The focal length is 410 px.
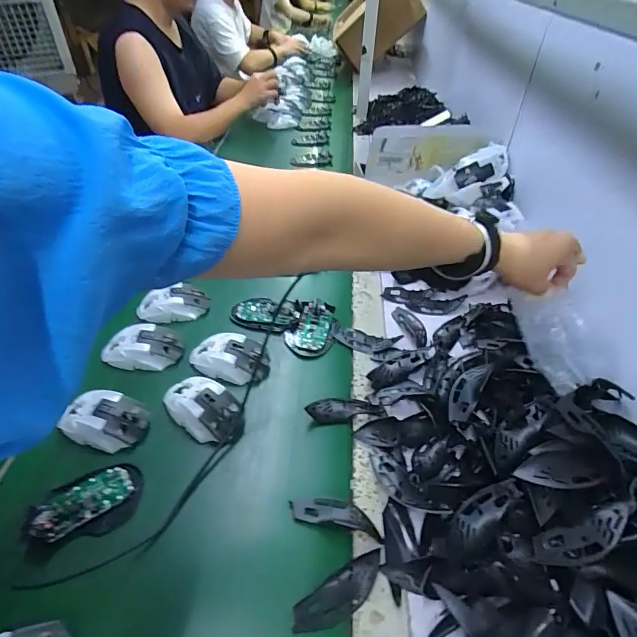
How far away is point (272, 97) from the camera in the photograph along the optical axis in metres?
1.301

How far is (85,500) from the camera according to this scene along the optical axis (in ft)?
1.400

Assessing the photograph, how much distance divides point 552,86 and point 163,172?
717mm

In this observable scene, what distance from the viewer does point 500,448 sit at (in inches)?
17.67

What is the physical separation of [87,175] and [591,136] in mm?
661

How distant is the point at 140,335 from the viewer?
1.903 feet

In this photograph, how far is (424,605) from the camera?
38.2 centimetres

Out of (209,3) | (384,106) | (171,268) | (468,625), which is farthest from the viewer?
(209,3)

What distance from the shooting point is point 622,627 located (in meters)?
0.317

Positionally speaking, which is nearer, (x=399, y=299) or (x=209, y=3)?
(x=399, y=299)

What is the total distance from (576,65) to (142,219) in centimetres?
68.6

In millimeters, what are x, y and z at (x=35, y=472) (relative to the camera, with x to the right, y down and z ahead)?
(-358, 195, 497)

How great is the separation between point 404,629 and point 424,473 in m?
0.153

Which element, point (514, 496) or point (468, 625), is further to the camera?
point (514, 496)

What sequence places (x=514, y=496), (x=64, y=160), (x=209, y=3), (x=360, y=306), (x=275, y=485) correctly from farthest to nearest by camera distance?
(x=209, y=3) → (x=360, y=306) → (x=275, y=485) → (x=514, y=496) → (x=64, y=160)

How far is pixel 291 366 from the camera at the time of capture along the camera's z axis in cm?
59.8

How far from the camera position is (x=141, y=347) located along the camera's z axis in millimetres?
568

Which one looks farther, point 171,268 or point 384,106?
point 384,106

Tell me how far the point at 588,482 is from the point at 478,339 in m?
0.241

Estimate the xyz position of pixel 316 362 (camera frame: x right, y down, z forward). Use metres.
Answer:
(-0.004, 0.066, 0.605)

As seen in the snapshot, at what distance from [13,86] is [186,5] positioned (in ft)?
4.387

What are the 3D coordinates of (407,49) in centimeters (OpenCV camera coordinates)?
(47.2, -143.7, 227.1)

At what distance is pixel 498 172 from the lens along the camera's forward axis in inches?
29.99
